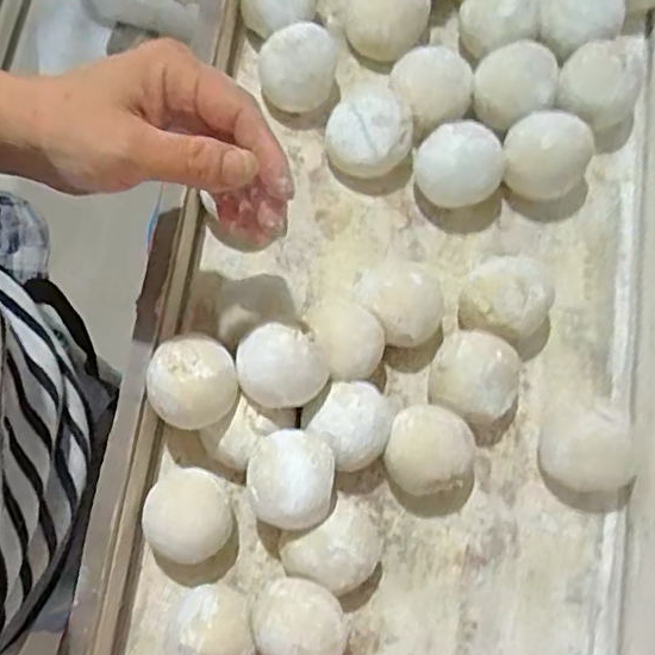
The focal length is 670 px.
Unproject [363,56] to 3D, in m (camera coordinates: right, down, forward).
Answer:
(0.019, -0.193, 0.529)

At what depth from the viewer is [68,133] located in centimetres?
29.6

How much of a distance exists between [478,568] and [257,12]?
40.0cm

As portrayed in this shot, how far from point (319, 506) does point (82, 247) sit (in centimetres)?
53.7

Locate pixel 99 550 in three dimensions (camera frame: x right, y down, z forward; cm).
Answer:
(-12.9, 12.6, 34.7)

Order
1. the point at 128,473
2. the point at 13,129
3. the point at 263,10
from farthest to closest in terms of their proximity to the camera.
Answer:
the point at 263,10 → the point at 128,473 → the point at 13,129

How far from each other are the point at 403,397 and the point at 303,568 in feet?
0.438

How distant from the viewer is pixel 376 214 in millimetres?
494

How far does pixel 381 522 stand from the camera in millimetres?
426

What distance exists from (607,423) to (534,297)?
0.085 meters

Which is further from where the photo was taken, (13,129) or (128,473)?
(128,473)

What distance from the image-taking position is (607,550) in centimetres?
42.8

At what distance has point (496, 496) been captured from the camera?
43.9 centimetres

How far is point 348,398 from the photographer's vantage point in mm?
403

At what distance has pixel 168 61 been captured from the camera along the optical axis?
30.7 centimetres

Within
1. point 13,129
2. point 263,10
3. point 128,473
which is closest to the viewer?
point 13,129

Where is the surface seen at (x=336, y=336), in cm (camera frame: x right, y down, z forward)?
(0.1, 0.8, 40.8)

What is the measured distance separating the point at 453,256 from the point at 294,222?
0.110 m

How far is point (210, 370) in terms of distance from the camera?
37.1cm

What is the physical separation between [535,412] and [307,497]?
17.3 centimetres

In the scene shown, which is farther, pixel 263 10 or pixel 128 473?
pixel 263 10

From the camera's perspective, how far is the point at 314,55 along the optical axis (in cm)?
47.4
